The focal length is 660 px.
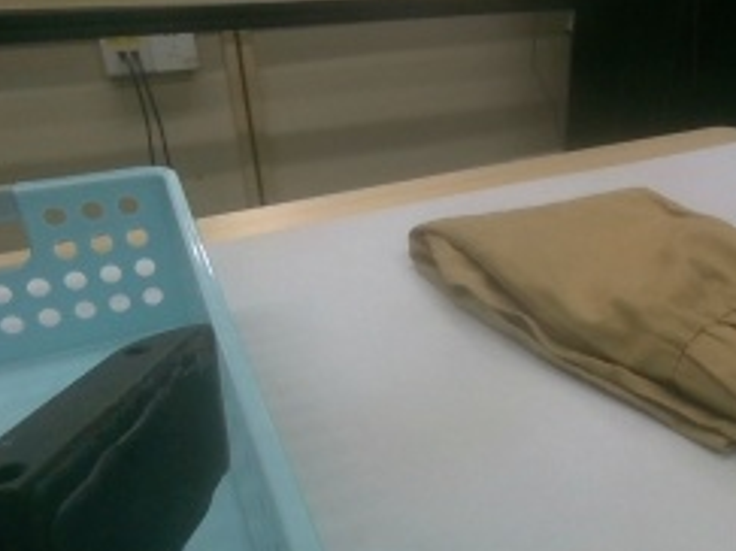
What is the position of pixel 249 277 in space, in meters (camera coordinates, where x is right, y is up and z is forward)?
(-0.067, -0.001, 0.400)

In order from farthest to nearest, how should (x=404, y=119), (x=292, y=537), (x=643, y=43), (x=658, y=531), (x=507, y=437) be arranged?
(x=404, y=119) > (x=643, y=43) > (x=507, y=437) > (x=658, y=531) > (x=292, y=537)

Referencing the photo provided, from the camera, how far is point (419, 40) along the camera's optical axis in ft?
5.373

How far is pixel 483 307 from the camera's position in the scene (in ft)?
1.093

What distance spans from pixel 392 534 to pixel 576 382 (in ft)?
0.379

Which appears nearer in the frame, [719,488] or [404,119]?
[719,488]

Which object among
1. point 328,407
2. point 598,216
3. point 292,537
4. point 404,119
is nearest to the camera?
point 292,537

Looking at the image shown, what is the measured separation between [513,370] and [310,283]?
5.53 inches

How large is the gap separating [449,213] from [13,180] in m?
1.174

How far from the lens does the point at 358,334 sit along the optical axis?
1.111 feet

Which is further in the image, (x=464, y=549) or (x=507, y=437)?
(x=507, y=437)

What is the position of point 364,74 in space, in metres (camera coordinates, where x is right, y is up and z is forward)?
(-0.001, 0.482, 1.616)

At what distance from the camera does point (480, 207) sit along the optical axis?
47.5 centimetres

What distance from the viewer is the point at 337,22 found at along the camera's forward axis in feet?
4.898

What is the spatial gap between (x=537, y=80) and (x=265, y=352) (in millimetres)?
1671

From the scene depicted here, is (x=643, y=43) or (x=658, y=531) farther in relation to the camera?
(x=643, y=43)

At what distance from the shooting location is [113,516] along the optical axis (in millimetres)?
69

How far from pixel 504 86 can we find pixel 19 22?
109.9 cm

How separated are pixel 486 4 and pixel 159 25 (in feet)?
2.369

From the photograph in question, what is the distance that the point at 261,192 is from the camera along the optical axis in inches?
63.25

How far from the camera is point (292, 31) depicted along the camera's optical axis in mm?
1515

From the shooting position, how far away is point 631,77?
1.422 metres

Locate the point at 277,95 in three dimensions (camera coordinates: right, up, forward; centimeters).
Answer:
(-19.8, 40.6, 155.2)
